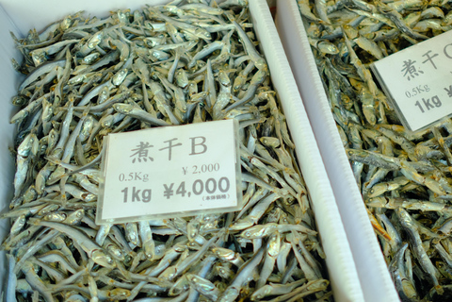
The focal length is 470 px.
the price tag in second box located at (169, 173) camera range:
49.3 centimeters
the price tag in second box located at (169, 173) length estimate:
14.8 centimeters
